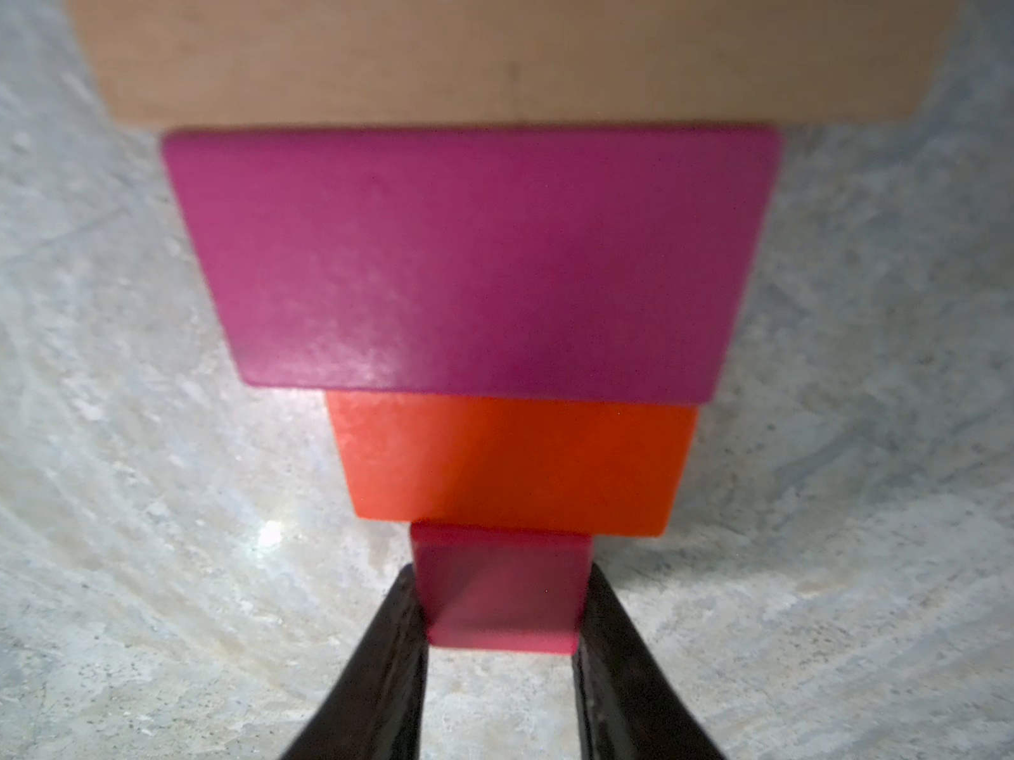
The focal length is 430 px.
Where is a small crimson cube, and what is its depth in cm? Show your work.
Pixel: (504, 605)
Endpoints: (416, 585), (586, 595)
Size in pixels = sqrt((586 - 416)^2 + (595 - 585)^2) = 170 px
Actual size: about 3.2 cm
Distance = focal length * actual size / size in pixels = 430 * 3.2 / 170 = 8.1 cm
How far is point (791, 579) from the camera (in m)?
0.09
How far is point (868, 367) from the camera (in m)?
0.07
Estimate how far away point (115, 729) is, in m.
0.14
